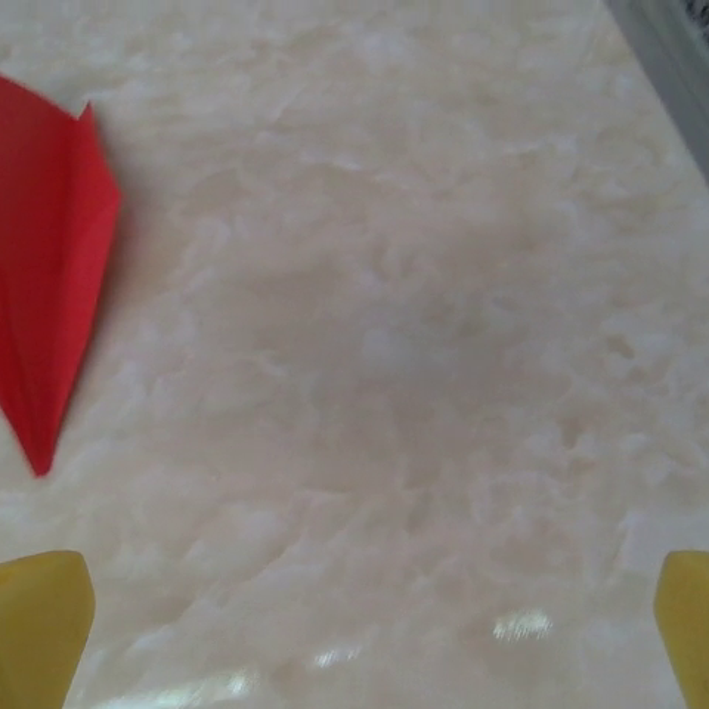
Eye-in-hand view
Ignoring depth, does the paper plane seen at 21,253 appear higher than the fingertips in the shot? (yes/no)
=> Yes
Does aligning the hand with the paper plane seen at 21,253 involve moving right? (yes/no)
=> No
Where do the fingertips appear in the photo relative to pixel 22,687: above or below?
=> Above
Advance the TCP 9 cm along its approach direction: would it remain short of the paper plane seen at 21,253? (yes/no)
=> Yes
